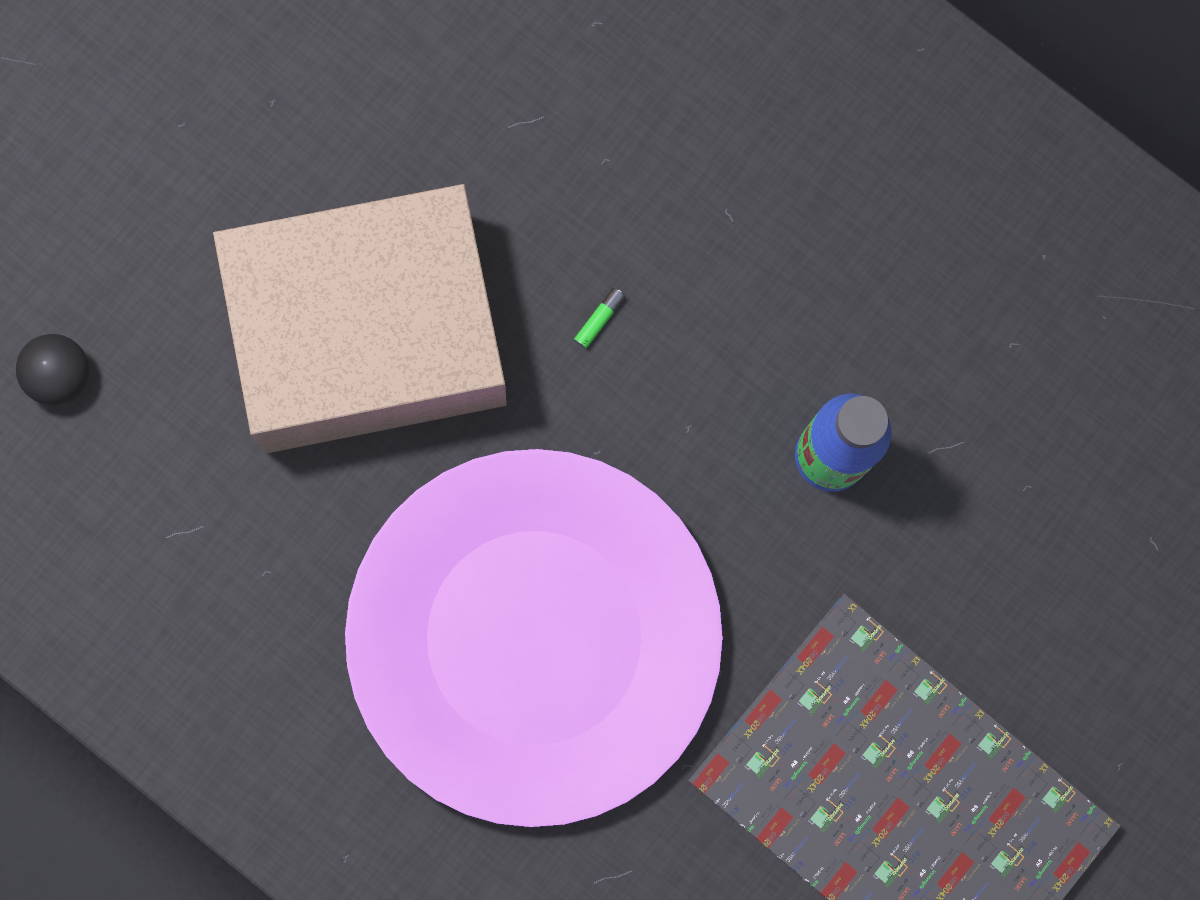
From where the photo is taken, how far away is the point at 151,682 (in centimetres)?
138.9

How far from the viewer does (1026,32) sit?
1.50 metres

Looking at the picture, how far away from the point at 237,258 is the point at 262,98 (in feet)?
0.50

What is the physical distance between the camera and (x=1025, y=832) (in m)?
1.38

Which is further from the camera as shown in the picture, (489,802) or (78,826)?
(78,826)

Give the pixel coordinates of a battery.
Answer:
[599, 318]

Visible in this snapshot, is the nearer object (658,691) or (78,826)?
(658,691)

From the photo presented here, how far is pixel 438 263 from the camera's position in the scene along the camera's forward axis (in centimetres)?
135.7

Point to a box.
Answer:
(360, 319)

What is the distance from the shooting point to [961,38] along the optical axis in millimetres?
1473

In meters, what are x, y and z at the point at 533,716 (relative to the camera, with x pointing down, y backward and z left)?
(0.172, -1.389, 0.043)

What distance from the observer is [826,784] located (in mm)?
1380

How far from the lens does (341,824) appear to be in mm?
1379

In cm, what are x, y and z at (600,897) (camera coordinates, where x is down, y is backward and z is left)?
(28.7, -137.7, 0.0)

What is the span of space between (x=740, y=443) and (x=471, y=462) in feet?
0.59

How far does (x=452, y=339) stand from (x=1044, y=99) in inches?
17.62

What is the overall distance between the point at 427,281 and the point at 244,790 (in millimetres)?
347

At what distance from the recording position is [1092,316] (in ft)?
4.74
